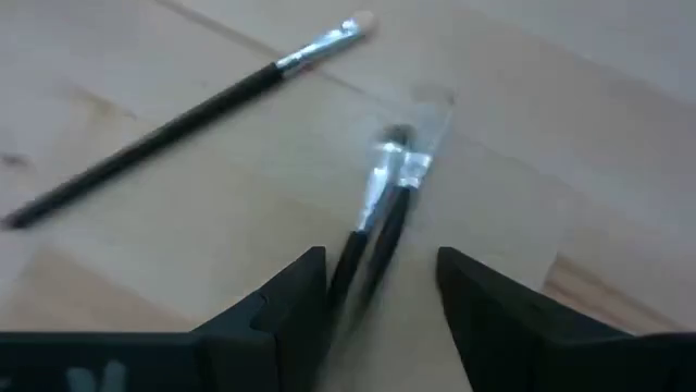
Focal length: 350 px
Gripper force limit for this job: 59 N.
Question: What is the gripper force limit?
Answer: 59 N

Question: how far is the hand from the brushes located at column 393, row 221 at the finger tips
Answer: 0.01 m in a straight line.

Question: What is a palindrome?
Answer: A palindrome is a word or phrase that reads the same forwards and backwards.

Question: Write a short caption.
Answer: A robot gripper hovers above makeup-style brushes lying on a pale wooden surface.

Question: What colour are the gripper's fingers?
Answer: Black

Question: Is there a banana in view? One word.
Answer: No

